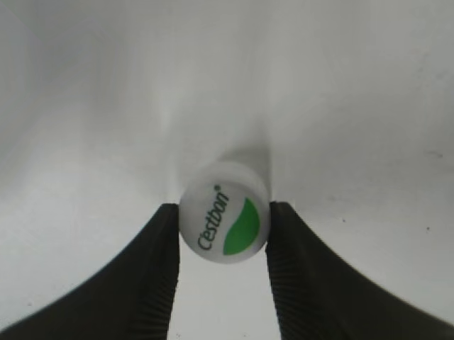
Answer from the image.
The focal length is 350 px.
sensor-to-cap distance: 113 mm
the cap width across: 30 mm
